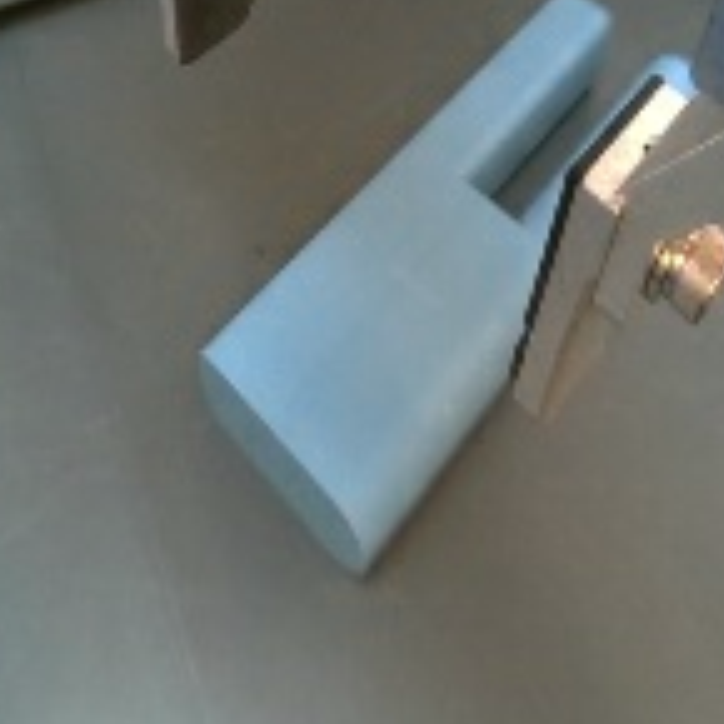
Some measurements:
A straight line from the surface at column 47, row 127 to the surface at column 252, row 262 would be 8.0 cm long.
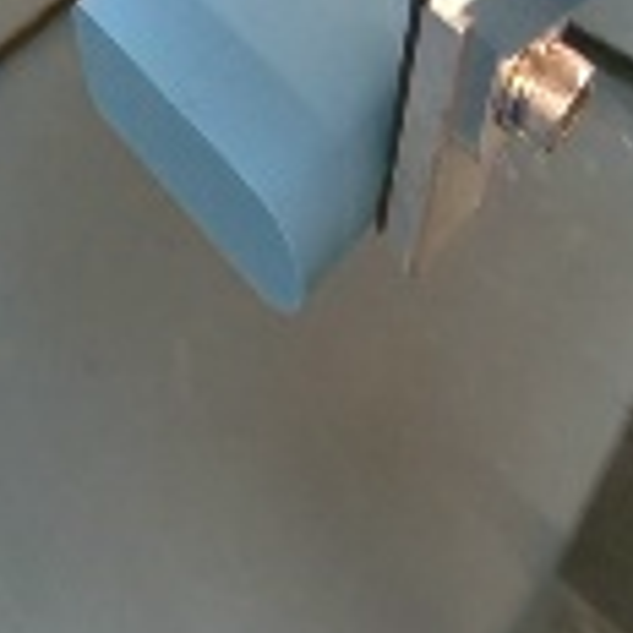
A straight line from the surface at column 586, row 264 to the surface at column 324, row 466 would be 10.3 cm long.
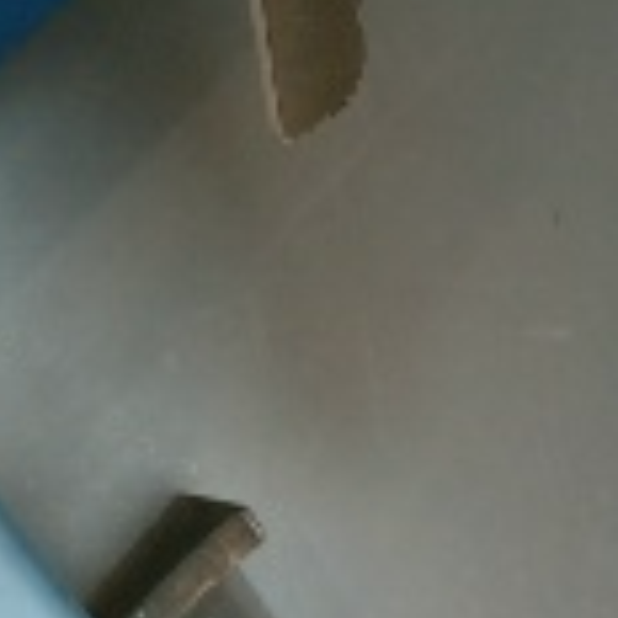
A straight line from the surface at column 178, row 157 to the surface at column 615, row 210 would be 14.7 cm long.
